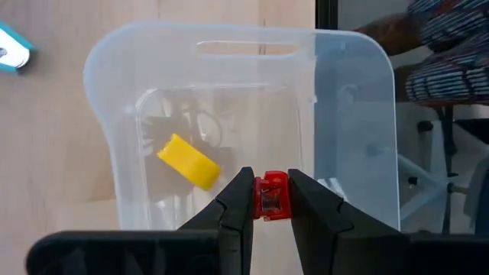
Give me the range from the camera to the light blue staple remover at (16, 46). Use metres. 0.132 m.
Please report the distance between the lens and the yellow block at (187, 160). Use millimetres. Close to 151 mm.
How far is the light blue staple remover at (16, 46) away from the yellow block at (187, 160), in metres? Looks like 0.110 m.
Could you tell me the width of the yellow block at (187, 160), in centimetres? That'd be about 1.7 cm.
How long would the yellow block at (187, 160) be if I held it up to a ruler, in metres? Around 0.038 m long.
